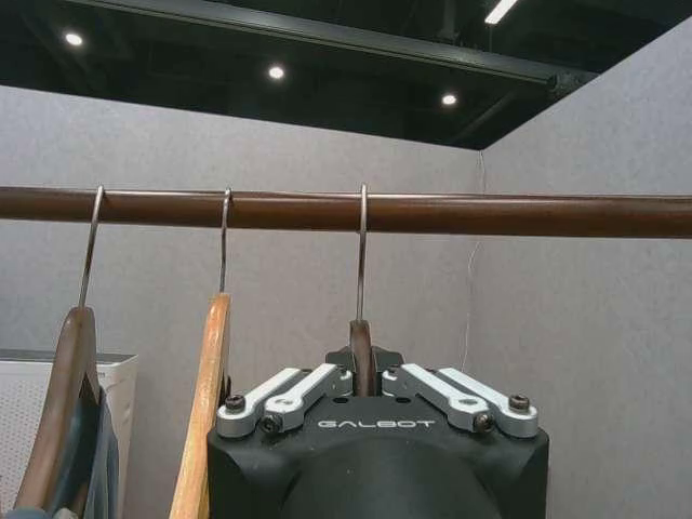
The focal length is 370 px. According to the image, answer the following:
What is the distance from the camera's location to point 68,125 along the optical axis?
1.511m

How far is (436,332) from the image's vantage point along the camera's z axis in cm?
97.4

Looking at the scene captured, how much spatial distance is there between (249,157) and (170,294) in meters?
0.715

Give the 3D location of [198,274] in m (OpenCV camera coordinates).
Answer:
(-0.650, 0.126, 1.660)

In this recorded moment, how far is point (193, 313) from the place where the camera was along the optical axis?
5.519ft

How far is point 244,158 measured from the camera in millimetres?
1477

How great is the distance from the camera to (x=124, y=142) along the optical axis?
1576 millimetres

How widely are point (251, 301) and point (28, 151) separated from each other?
1.028 meters

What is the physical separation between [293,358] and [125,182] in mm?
1033

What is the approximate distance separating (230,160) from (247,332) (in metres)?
0.734

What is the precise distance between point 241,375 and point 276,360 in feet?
0.554

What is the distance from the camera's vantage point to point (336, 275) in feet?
4.853

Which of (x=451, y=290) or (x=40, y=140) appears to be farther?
(x=40, y=140)

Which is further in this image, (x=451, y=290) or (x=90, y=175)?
(x=90, y=175)

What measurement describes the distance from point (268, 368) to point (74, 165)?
1.161 meters

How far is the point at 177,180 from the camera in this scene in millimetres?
1519

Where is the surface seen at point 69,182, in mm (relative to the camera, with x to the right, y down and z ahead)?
(-1101, -253, 1487)

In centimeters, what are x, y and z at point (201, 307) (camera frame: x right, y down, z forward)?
(-65.0, 28.0, 169.4)

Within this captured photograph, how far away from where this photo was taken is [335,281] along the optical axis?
148.6 cm

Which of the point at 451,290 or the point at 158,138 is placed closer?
the point at 451,290

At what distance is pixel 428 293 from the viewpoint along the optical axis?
3.236 feet
